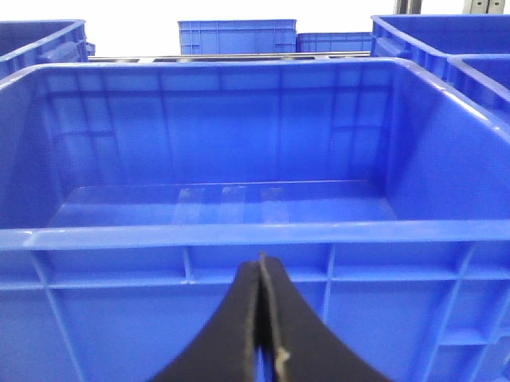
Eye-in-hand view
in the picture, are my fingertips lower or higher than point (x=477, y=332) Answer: higher
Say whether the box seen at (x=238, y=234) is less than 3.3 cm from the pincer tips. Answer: no
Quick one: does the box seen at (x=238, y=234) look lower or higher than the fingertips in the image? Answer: higher
